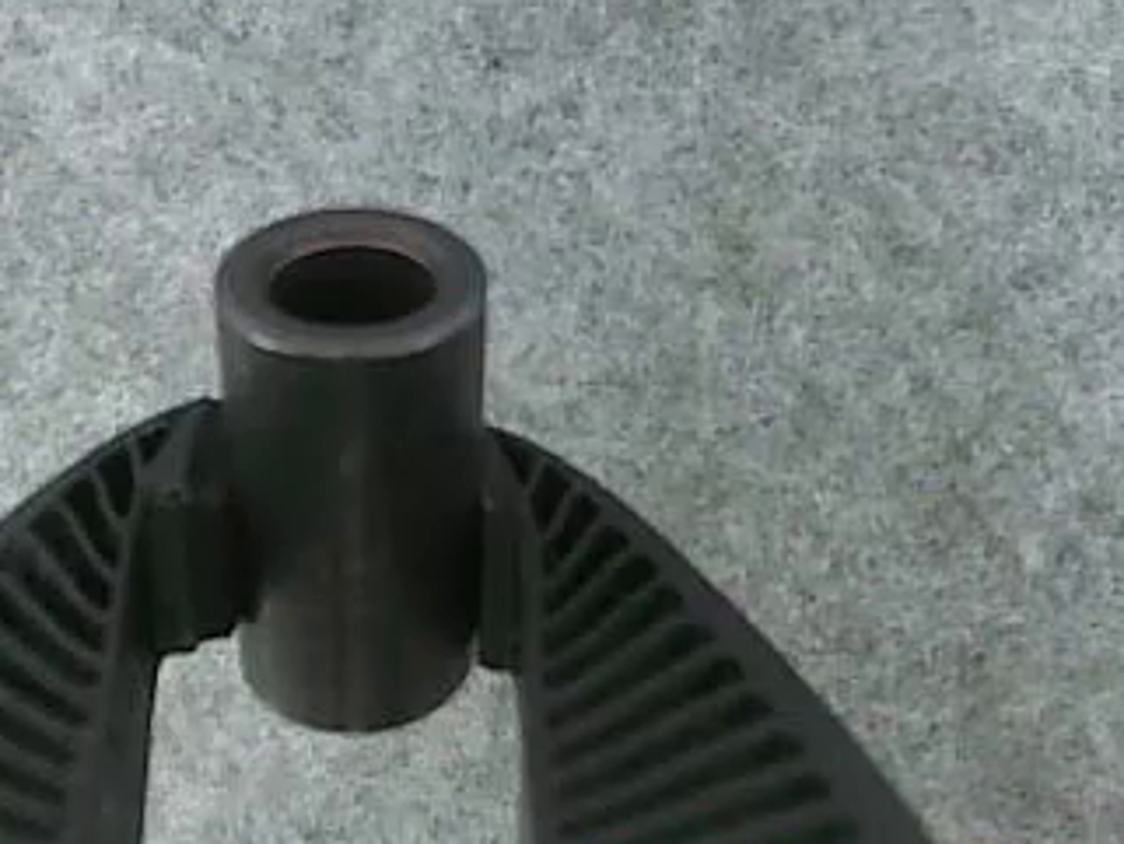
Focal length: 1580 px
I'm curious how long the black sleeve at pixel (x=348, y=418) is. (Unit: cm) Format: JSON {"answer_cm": 4}
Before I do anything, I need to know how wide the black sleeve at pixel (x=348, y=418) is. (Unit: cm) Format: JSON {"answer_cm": 2}
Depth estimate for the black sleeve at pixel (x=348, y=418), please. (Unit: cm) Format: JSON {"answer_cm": 11}
